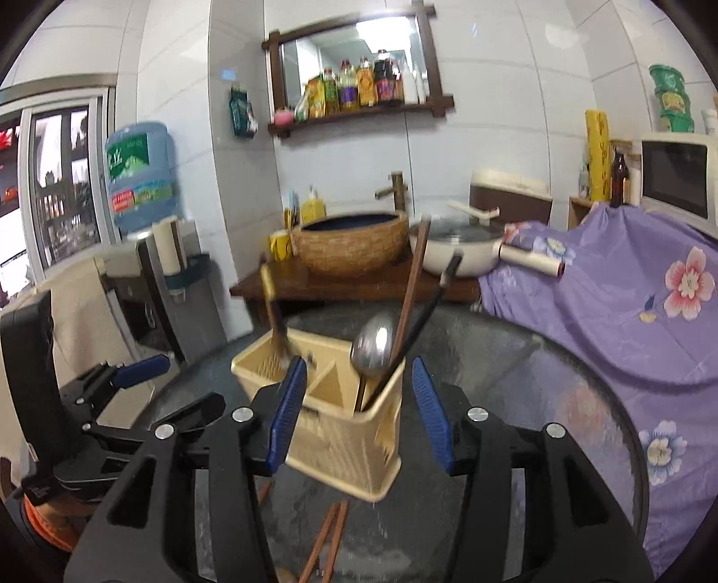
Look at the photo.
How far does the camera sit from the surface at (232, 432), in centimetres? The depth is 6.6 cm.
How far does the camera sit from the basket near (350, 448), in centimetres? The depth is 18.8 cm.
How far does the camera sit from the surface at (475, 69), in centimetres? The depth is 76.4 cm.
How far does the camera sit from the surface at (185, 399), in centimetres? The depth is 39.4 cm.
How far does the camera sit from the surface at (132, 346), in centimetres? The depth is 87.3 cm.
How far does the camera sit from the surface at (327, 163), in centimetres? The depth is 108.8 cm.
